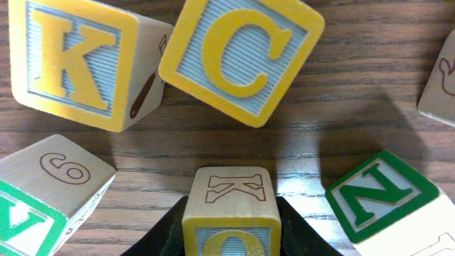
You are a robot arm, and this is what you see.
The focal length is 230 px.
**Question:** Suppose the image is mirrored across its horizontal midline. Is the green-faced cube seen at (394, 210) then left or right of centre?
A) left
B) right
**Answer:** B) right

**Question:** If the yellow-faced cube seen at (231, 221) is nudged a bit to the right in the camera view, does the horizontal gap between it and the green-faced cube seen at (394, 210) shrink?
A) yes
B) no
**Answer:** A) yes

